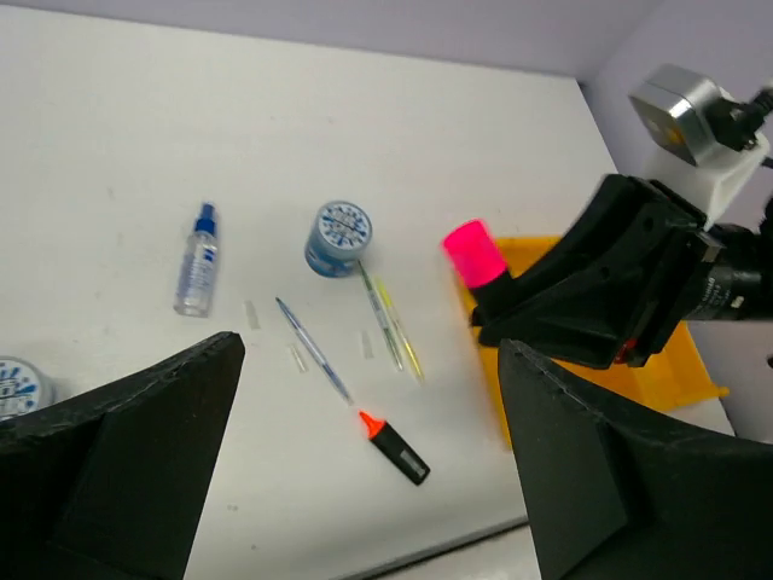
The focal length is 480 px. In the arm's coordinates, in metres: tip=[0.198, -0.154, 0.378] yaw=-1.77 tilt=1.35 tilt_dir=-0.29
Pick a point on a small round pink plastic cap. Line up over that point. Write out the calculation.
Small round pink plastic cap: at (474, 253)
Where the gripper would land: (244, 464)
Error right in the image ~ 0.082 m
Error up in the image ~ 0.087 m
Image right, in the arm's axes = (cos(yaw), sin(yaw)) = (cos(-1.77), sin(-1.77)) = (-0.198, -0.980)
Image up, in the arm's axes = (-sin(yaw), cos(yaw)) = (0.980, -0.198)
Move = error right * image right + error up * image up = 0.082 * (-0.198, -0.980) + 0.087 * (0.980, -0.198) = (0.069, -0.098) m
New position = tip + move = (0.198, -0.154) + (0.069, -0.098) = (0.267, -0.252) m
Length of the move = sqrt(0.069**2 + (-0.098)**2) = 0.120 m
Already lined up (within 0.02 m)? 0.120 >= 0.02, so no
